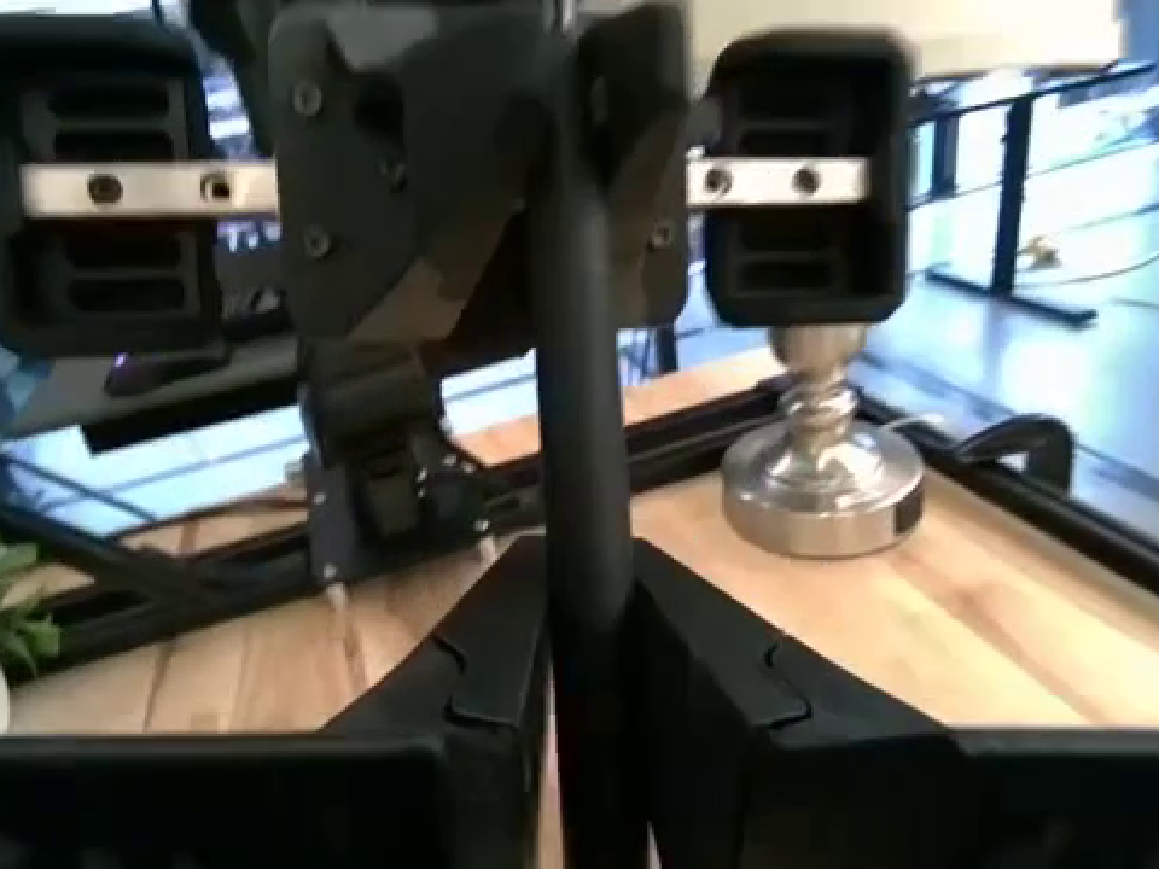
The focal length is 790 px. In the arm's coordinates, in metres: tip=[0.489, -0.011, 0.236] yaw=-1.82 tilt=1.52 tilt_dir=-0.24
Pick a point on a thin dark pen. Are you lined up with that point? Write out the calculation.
Thin dark pen: at (587, 363)
Where the gripper would land if lowered straight down: (592, 573)
Offset right in the image ≈ 0.003 m
Offset up in the image ≈ -0.005 m, ignoring height (the point only appears above the landing spot because of the viewpoint)
Image right, in the arm's axes = (cos(yaw), sin(yaw)) = (cos(-1.82), sin(-1.82)) = (-0.247, -0.969)
Image up, in the arm's axes = (-sin(yaw), cos(yaw)) = (0.969, -0.247)
Move = offset right × image right + offset up × image up = 0.003 × (-0.247, -0.969) + (-0.005) × (0.969, -0.247) = (-0.006, -0.002) m
Target = tip + move = (0.489, -0.011) + (-0.006, -0.002) = (0.483, -0.013) m
Distance to move = √((-0.006)² + (-0.002)²) = 0.006 m
Lined up (within 0.02 m)? 0.006 < 0.02, so yes
